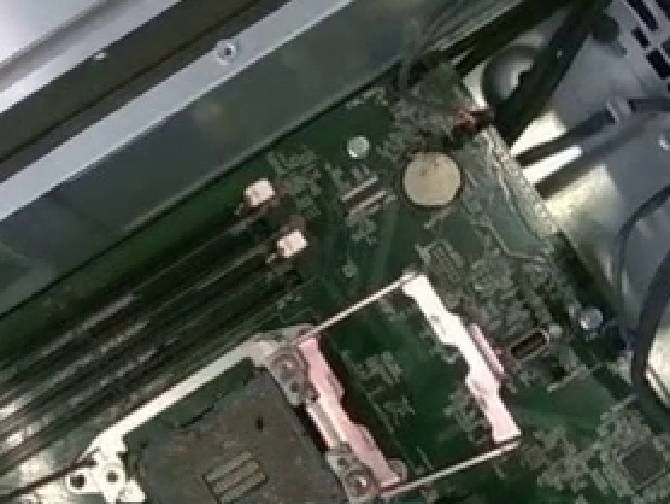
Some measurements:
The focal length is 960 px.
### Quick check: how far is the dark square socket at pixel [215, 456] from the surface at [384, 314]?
about 7.6 cm

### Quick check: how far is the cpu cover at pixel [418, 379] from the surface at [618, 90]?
about 13.4 cm

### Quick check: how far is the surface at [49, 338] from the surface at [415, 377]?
about 12.8 cm

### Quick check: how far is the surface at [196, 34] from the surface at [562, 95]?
about 21.0 cm

